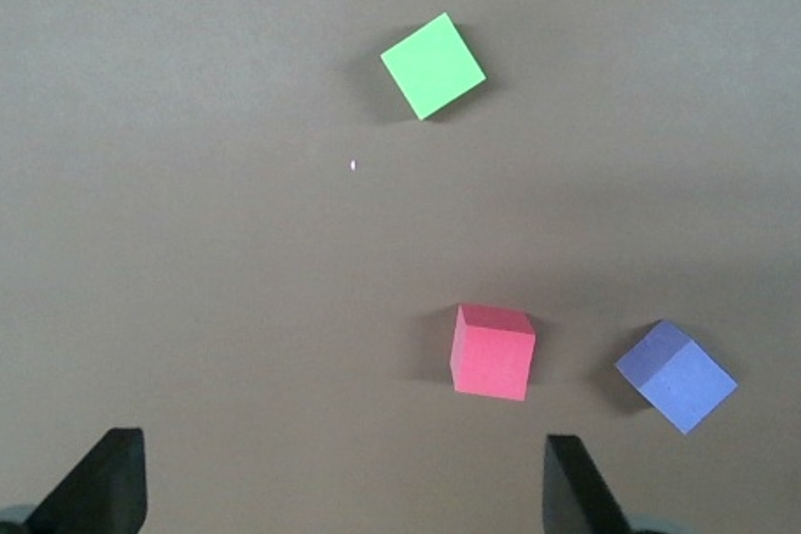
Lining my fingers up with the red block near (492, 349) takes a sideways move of 9.6 cm right.
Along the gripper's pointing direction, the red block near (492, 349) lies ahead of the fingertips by 39.8 cm.
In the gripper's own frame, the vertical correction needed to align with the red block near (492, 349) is 8.8 cm down.
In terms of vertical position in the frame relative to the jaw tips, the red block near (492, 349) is further up.
